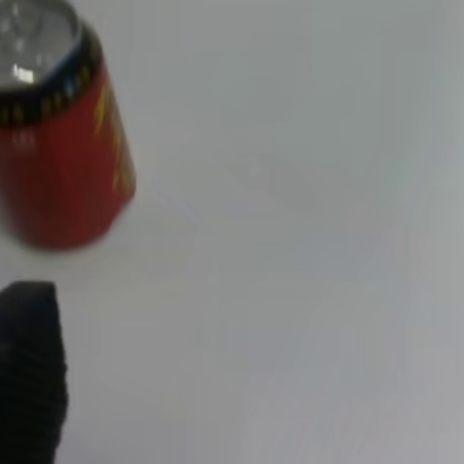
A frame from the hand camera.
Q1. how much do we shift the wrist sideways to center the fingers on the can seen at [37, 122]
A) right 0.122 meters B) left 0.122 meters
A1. B) left 0.122 meters

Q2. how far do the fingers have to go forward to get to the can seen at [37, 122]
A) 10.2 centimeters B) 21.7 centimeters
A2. B) 21.7 centimeters

